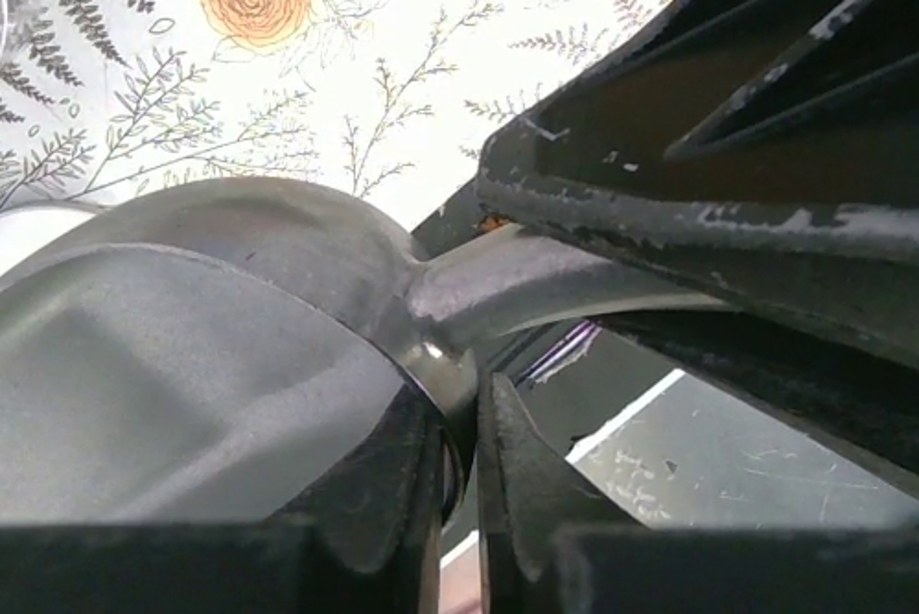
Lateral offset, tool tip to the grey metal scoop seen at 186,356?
4.9 centimeters left, more or less.
